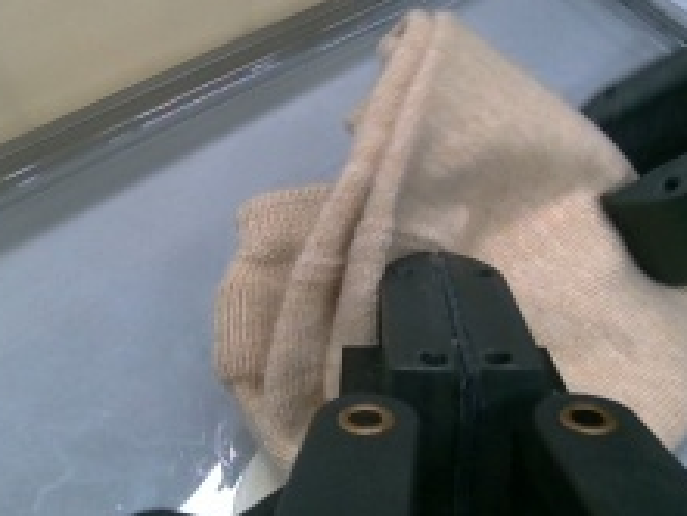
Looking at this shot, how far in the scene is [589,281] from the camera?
0.345 ft

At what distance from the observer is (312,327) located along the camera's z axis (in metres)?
0.093

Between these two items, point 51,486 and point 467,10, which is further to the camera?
point 467,10

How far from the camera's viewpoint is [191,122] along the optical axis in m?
0.158

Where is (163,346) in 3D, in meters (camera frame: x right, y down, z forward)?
(-0.034, 0.017, 0.129)

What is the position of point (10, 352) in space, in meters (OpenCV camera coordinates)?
(-0.062, 0.018, 0.127)

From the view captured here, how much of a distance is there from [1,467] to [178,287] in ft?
0.145

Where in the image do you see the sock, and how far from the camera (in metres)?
[452,181], 0.101 metres

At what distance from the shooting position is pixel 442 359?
0.223 feet

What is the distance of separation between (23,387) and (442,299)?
8.4cm

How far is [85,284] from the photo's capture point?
0.443ft

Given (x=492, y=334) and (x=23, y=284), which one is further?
(x=23, y=284)

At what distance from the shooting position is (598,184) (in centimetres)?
11.1

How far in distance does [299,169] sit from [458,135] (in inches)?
2.29

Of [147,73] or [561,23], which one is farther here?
[561,23]

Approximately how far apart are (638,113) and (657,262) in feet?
0.112

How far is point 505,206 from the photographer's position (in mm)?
106

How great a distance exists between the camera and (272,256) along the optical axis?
3.86 inches
